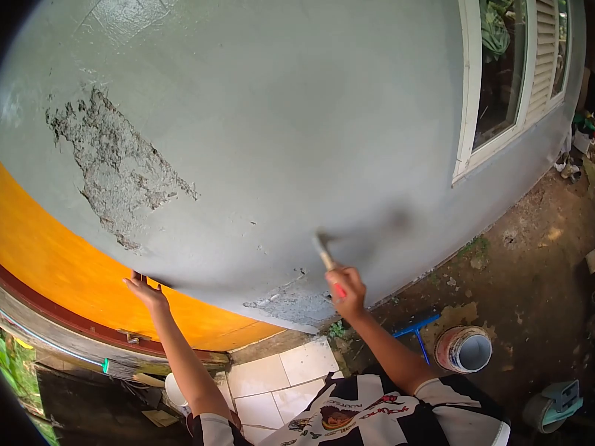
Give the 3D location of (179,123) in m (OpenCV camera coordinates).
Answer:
(-0.176, -0.143, 0.281)

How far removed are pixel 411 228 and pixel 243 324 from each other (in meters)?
1.121

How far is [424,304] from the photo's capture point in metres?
1.378

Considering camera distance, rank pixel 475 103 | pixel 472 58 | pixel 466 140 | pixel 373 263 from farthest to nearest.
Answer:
pixel 373 263 → pixel 466 140 → pixel 475 103 → pixel 472 58

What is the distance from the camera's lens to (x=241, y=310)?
0.850 meters

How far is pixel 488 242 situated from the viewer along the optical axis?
4.486 ft

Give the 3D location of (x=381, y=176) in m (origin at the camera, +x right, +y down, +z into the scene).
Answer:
(0.196, -0.108, 0.505)

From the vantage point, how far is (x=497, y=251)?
128.0 centimetres

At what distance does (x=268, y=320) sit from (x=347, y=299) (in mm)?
663

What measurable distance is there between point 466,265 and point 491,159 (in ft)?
3.413

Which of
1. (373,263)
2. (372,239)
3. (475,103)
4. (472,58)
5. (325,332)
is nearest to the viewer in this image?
(472,58)

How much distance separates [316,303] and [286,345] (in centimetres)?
83.9

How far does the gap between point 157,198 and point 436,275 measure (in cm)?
174.8

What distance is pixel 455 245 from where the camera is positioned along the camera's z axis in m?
1.337

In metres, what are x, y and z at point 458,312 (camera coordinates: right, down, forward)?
(1.135, 0.659, 1.245)

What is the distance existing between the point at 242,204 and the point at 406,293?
4.819 feet

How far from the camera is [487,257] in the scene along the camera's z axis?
133.0 cm

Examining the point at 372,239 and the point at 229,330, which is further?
the point at 229,330

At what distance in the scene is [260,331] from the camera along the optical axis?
157.9 centimetres

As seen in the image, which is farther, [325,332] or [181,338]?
[325,332]

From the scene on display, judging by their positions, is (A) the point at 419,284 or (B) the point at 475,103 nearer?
(B) the point at 475,103

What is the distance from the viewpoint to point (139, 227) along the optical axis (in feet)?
1.295

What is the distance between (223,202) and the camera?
419 mm
